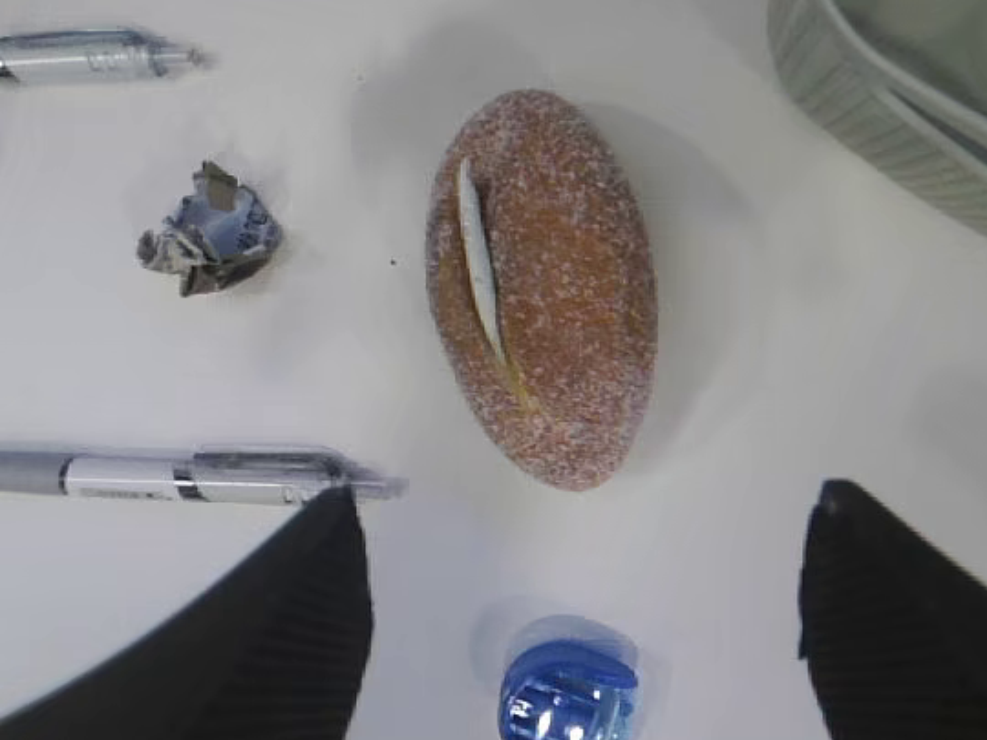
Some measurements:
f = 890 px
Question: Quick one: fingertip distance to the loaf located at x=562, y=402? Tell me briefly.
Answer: The loaf lies roughly 12.1 centimeters from the fingertips.

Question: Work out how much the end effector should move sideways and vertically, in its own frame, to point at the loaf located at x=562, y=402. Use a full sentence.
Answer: The gripper should go 0.3 centimeters to the left and 4.7 centimeters down.

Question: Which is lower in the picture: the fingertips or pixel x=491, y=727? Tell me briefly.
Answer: Pixel x=491, y=727 is lower in the picture.

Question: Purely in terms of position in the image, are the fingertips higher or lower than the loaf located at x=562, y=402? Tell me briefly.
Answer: The fingertips are lower in the image.

